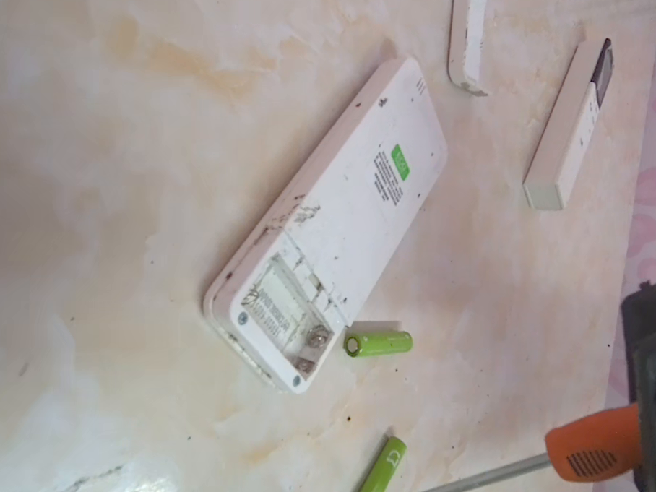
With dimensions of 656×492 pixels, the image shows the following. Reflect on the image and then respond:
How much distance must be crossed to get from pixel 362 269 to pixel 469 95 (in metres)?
0.145

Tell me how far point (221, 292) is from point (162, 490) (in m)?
0.064

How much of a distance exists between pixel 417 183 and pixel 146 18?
127 mm

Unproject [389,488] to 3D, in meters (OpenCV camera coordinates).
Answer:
(0.034, 0.124, 0.258)

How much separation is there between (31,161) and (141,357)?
6.0 cm

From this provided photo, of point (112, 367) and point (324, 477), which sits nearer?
point (112, 367)

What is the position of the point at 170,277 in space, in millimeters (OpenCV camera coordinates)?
(-50, 10, 155)

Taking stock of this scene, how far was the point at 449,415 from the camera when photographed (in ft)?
0.995

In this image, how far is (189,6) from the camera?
15.4 cm

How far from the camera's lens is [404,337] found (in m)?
0.242

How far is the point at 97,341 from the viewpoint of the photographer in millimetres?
139

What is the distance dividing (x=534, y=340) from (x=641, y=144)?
15.30 inches

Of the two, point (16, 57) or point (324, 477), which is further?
point (324, 477)

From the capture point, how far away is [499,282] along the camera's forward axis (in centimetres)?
34.2

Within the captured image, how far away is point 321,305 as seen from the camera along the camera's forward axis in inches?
7.29

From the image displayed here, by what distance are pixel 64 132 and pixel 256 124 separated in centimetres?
6.4

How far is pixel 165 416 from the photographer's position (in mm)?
156

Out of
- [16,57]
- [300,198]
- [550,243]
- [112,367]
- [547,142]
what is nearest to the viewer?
[16,57]

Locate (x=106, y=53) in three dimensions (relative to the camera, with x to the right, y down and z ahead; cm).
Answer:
(-6.1, -4.9, 13.7)

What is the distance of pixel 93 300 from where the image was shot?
138 mm

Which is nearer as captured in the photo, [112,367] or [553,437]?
[112,367]

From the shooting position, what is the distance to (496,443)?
1.198 ft

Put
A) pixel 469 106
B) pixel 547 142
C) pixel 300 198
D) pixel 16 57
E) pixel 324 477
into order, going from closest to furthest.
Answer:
pixel 16 57
pixel 300 198
pixel 324 477
pixel 469 106
pixel 547 142
